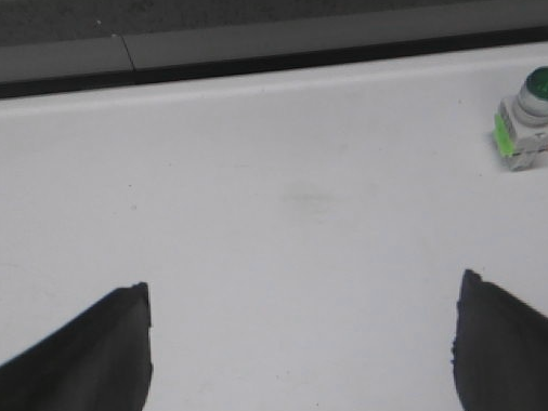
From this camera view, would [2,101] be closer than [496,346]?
No

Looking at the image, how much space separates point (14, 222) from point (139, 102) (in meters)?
0.13

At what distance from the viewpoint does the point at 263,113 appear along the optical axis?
0.43m

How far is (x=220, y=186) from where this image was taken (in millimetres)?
400

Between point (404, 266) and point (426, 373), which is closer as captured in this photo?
point (426, 373)

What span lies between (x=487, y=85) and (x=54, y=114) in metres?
0.35

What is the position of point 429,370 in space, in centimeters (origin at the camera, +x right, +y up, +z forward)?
(9.6, -10.2, 32.6)

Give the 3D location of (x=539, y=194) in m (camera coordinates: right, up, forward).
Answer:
(0.194, 0.008, 0.381)

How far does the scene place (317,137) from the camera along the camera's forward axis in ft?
1.37

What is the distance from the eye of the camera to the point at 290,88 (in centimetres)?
44.4

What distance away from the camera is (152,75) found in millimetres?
455

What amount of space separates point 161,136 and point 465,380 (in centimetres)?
35.6

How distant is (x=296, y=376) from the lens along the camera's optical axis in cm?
32.9

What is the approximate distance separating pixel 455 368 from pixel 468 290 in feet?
0.05

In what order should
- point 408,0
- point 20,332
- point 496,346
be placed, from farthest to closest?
point 408,0
point 20,332
point 496,346

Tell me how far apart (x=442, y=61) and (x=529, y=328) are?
401 millimetres

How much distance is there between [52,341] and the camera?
88 mm

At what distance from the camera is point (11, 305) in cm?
36.3

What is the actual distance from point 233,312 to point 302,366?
0.187 ft

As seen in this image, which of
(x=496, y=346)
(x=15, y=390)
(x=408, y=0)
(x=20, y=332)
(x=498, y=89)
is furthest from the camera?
(x=498, y=89)

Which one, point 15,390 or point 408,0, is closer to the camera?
point 15,390

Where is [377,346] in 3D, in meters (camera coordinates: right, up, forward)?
(0.065, -0.089, 0.335)

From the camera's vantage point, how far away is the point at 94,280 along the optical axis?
0.37m
